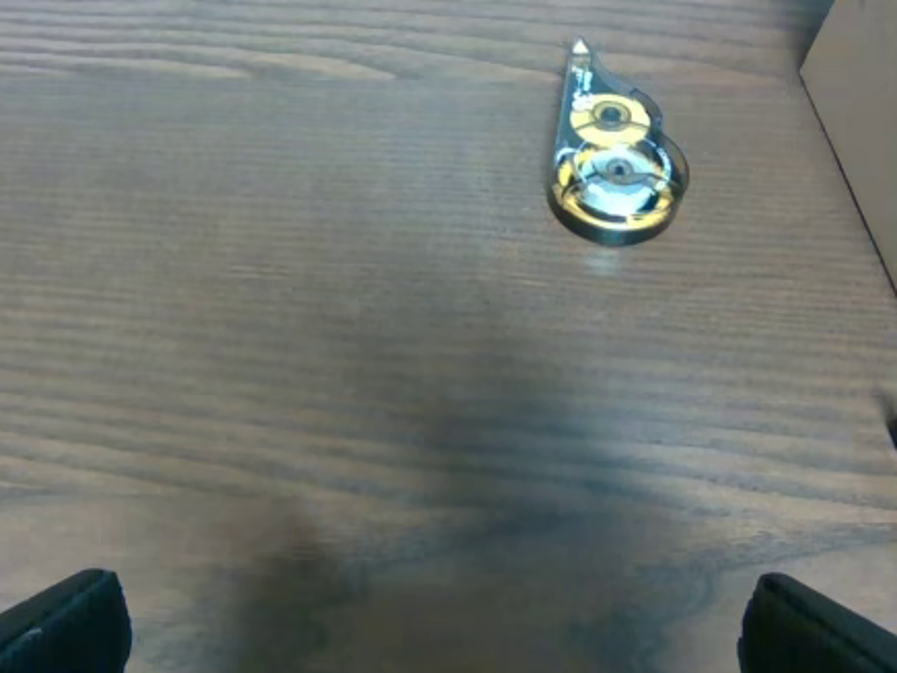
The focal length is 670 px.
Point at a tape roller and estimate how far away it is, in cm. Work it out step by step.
Location: (618, 163)
Opposite edges: (555, 136), (681, 156)
Size in the image = sqrt((681 - 555)**2 + (156 - 136)**2) = 128 px
Actual size ~ 4.5 cm
Distance from the camera = focal length * actual size / size in the image = 670 * 4.5 / 128 = 23.6 cm
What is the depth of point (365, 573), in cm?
17.8
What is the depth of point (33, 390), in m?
0.207
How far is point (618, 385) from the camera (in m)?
0.203
